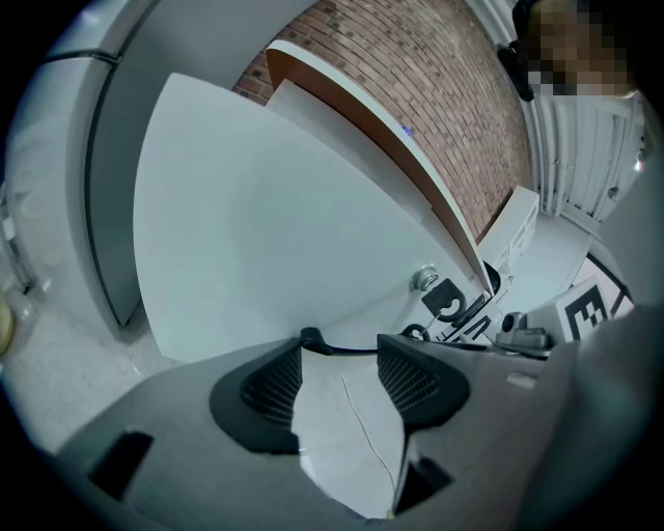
What's the distance from my viewpoint to the spot at <415, 162>, in cm? -> The estimated depth of the spot at <415, 162> from the camera is 17 cm.
which is nearer, the spot at <468, 243> or the spot at <356, 396> -> Comparing the spot at <468, 243> with the spot at <356, 396>, the nearer to the camera is the spot at <468, 243>.
How far is the spot at <478, 222> from where the picture was taken, in cm? -> Along the camera's viewing axis, the spot at <478, 222> is 119 cm out.
How much distance separates the camera from the spot at <430, 152>, in cm? -> The spot at <430, 152> appears at a camera distance of 73 cm.
